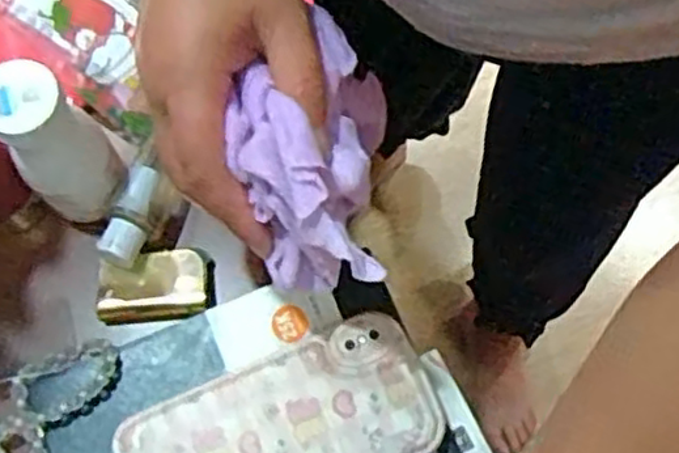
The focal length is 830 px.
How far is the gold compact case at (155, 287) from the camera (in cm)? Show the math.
Opposite edges: (97, 293), (214, 281)
Actual size ≈ 6.7 cm
Size in the image = √((214 - 97)² + (293 - 281)²) = 118 px
Distance from the camera = focal length × actual size / size in the image = 830 × 6.7 / 118 = 47.1 cm
